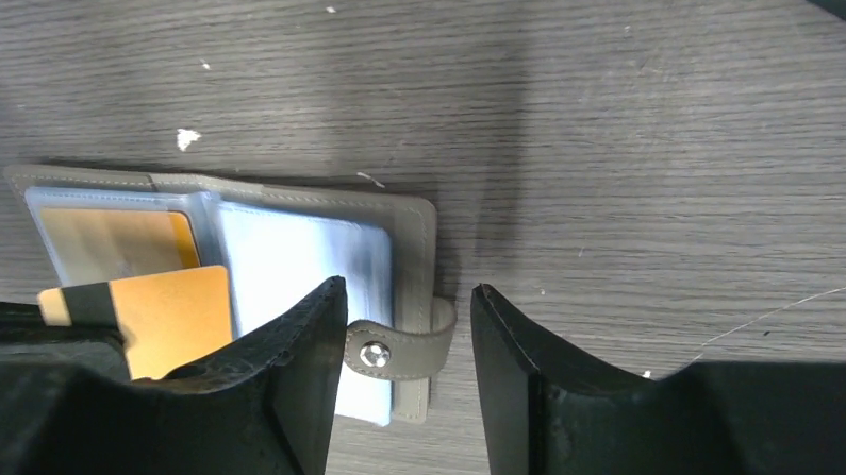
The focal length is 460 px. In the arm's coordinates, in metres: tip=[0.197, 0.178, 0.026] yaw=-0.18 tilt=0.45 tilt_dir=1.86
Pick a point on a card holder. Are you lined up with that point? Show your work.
Card holder: pixel (403, 214)
Where the gripper would land: (418, 269)
Gap right in the picture ≈ -0.006 m
Gap up in the picture ≈ 0.020 m
Picture right, in the arm's axes = (cos(yaw), sin(yaw)) = (cos(-0.18), sin(-0.18)) = (0.984, -0.179)
Picture up, in the arm's axes = (-sin(yaw), cos(yaw)) = (0.179, 0.984)
Move = gap right * picture right + gap up * picture up = -0.006 * (0.984, -0.179) + 0.020 * (0.179, 0.984) = (-0.002, 0.021) m
Goal = tip + move = (0.197, 0.178) + (-0.002, 0.021) = (0.195, 0.199) m
Length of the move = sqrt((-0.002)^2 + 0.021^2) = 0.021 m
Lined up (within 0.02 m)? 0.021 >= 0.02, so no
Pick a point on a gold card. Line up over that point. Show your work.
Gold card: pixel (115, 244)
Where the gripper would land: (418, 269)
Gap right in the picture ≈ -0.115 m
Gap up in the picture ≈ 0.002 m
Picture right, in the arm's axes = (cos(yaw), sin(yaw)) = (cos(-0.18), sin(-0.18)) = (0.984, -0.179)
Picture up, in the arm's axes = (-sin(yaw), cos(yaw)) = (0.179, 0.984)
Move = gap right * picture right + gap up * picture up = -0.115 * (0.984, -0.179) + 0.002 * (0.179, 0.984) = (-0.113, 0.023) m
Goal = tip + move = (0.197, 0.178) + (-0.113, 0.023) = (0.084, 0.201) m
Length of the move = sqrt((-0.113)^2 + 0.023^2) = 0.115 m
Lined up already (within 0.02 m)? 0.115 >= 0.02, so no
